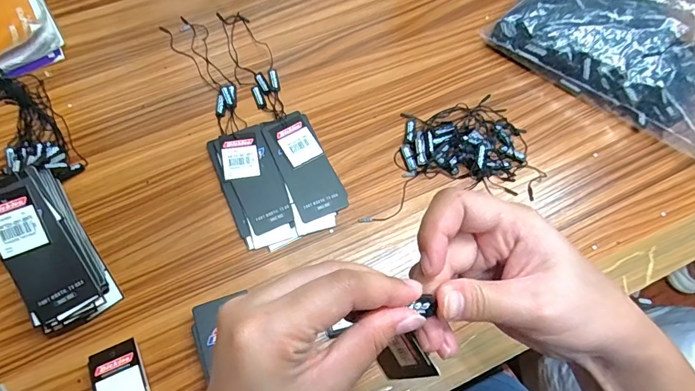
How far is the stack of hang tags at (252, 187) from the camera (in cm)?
40.4
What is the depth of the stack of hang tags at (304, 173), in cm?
41.2
